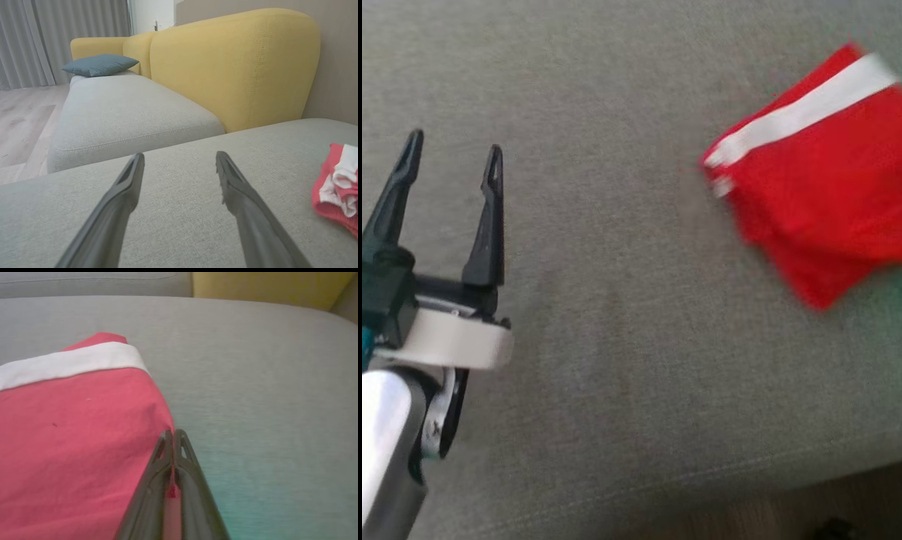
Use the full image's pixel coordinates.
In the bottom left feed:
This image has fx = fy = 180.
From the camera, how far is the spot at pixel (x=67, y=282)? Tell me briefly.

41.9 centimeters, roughly.

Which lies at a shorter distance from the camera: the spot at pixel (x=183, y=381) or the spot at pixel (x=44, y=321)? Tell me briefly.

The spot at pixel (x=183, y=381), it seems.

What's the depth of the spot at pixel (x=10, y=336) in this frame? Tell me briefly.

Roughly 22.2 centimeters.

